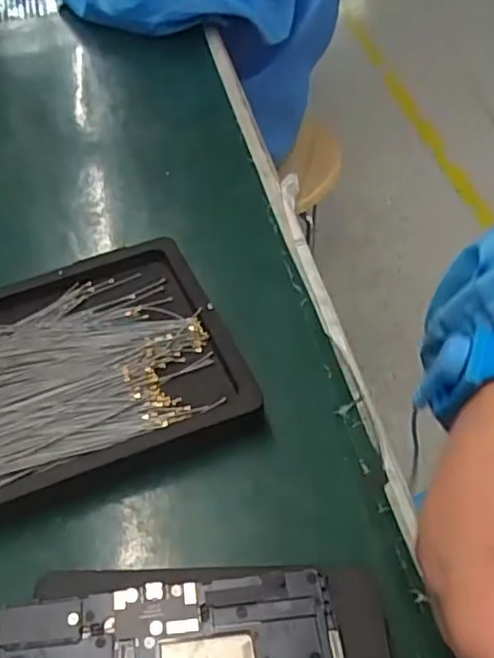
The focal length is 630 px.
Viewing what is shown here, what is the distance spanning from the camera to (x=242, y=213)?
474 mm

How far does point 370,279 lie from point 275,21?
0.86 m

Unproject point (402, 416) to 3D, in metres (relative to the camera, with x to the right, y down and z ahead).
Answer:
(0.284, 0.166, 1.187)

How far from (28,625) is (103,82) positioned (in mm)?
525

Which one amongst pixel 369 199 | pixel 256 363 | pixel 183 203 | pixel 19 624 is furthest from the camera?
pixel 369 199

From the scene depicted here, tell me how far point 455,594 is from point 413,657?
3.96 inches

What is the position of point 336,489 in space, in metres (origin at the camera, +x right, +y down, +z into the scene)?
(0.046, 0.084, 0.325)

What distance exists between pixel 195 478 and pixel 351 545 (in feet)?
0.28

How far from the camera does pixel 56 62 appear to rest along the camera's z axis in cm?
67.9

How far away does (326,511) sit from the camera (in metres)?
0.32

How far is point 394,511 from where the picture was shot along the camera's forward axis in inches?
12.48

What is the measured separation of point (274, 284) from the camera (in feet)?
1.40

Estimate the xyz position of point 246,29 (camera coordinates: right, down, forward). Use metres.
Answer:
(-0.004, -0.308, 0.711)

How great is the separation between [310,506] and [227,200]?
0.25 metres

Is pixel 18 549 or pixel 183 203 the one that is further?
pixel 183 203

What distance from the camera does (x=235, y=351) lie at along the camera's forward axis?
1.225 ft

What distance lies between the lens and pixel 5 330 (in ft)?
1.25

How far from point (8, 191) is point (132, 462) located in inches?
11.70

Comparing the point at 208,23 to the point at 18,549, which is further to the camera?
the point at 208,23

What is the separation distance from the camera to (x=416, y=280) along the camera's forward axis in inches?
60.84

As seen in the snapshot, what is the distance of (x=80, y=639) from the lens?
248 millimetres

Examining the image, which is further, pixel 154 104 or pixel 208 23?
pixel 208 23

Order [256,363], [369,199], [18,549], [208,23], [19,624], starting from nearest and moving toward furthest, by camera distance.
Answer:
[19,624] < [18,549] < [256,363] < [208,23] < [369,199]
